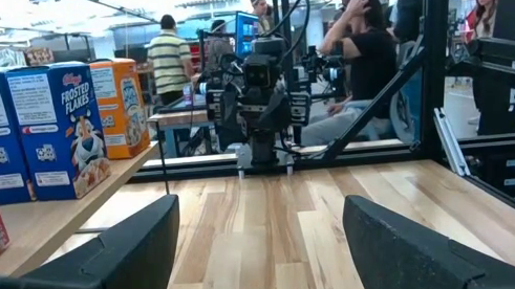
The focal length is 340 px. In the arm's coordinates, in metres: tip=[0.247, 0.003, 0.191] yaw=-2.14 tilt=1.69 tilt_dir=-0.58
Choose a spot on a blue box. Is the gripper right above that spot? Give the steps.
Blue box: pixel (51, 91)
Where the gripper would land: below the image
Error right in the image ≈ -0.163 m
Error up in the image ≈ 0.189 m
Image right, in the arm's axes = (cos(yaw), sin(yaw)) = (cos(-2.14), sin(-2.14)) = (-0.539, -0.842)
Image up, in the arm's axes = (-sin(yaw), cos(yaw)) = (0.842, -0.539)
Move = error right × image right + error up × image up = -0.163 × (-0.539, -0.842) + 0.189 × (0.842, -0.539) = (0.247, 0.035) m
Goal = tip + move = (0.247, 0.003) + (0.247, 0.035) = (0.494, 0.038) m
Length of the move = √(0.247² + 0.035²) = 0.249 m
Lined up (within 0.02 m)? 0.249 ≥ 0.02, so no
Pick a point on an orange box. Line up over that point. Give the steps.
Orange box: pixel (112, 71)
Where the gripper would land: below the image
Error right in the image ≈ -0.140 m
Error up in the image ≈ 0.284 m
Image right, in the arm's axes = (cos(yaw), sin(yaw)) = (cos(-2.14), sin(-2.14)) = (-0.539, -0.842)
Image up, in the arm's axes = (-sin(yaw), cos(yaw)) = (0.842, -0.539)
Move = error right × image right + error up × image up = -0.140 × (-0.539, -0.842) + 0.284 × (0.842, -0.539) = (0.315, -0.035) m
Goal = tip + move = (0.247, 0.003) + (0.315, -0.035) = (0.562, -0.032) m
Length of the move = √(0.315² + (-0.035)²) = 0.317 m
Lined up to begin with (within 0.02 m)? 0.317 ≥ 0.02, so no
